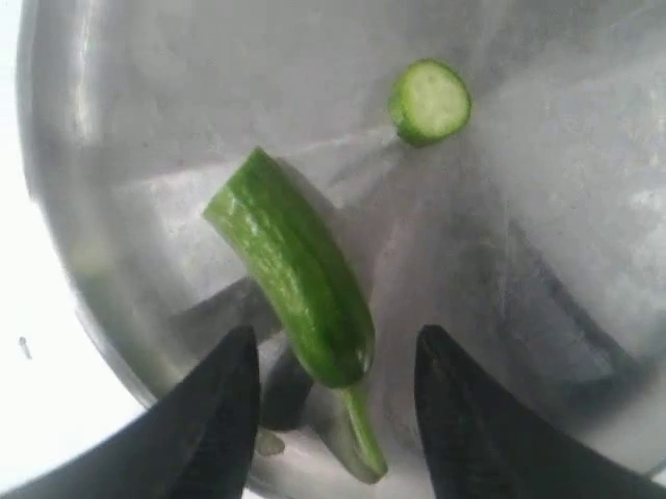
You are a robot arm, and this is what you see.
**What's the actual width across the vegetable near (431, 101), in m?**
approx. 0.024 meters

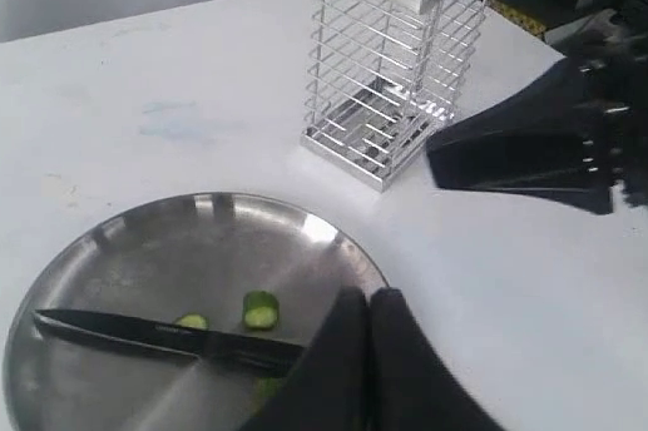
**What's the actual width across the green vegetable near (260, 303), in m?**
approx. 0.025 meters

